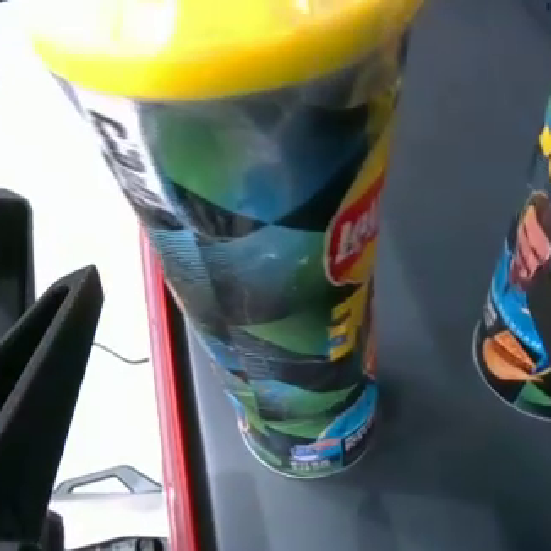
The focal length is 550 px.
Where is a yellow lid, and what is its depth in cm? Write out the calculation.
Pixel: (142, 49)
Endpoints: (38, 50), (369, 50)
Size in the image = 369 − 38 = 331 px
Real size ≈ 4.8 cm
Distance = focal length × real size / size in the image = 550 × 4.8 / 331 = 8.0 cm
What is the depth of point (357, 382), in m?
0.181
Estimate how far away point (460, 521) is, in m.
0.228
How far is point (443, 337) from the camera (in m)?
0.276
